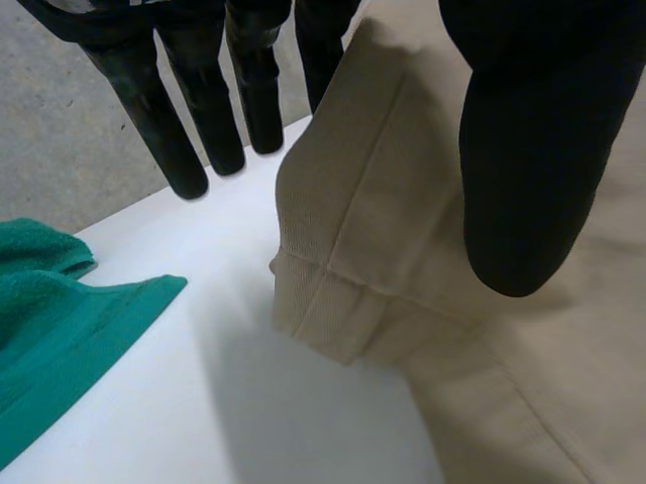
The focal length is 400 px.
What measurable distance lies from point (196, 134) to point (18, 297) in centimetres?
36.6

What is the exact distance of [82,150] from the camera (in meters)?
0.538

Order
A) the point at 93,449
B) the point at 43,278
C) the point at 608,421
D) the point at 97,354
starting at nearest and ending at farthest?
the point at 608,421 < the point at 93,449 < the point at 97,354 < the point at 43,278

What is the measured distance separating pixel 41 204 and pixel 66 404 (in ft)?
1.456

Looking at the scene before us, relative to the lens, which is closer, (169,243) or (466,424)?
(466,424)

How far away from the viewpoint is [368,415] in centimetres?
13.8

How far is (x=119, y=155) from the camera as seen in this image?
55.8 centimetres

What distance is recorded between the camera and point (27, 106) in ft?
1.636

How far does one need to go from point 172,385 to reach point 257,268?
89 millimetres

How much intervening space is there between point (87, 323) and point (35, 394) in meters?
0.061

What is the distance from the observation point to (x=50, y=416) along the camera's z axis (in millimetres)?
198

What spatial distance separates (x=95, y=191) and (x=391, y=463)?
0.577m

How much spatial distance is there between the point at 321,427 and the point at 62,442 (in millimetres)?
131

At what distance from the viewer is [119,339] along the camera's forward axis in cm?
23.1

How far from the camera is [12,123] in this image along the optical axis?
0.498 meters

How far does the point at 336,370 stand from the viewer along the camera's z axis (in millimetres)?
159

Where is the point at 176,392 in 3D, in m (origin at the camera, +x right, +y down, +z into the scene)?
(-0.068, 0.068, 0.182)

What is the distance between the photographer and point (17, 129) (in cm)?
50.2

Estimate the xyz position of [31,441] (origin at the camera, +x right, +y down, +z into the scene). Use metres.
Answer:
(-0.141, 0.094, 0.189)

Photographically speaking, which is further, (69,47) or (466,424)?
(69,47)

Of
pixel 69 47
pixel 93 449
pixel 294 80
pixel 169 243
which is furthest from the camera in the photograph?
pixel 294 80

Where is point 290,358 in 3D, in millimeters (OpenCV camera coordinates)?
(-15, 50, 174)

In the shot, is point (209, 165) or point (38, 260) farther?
point (209, 165)
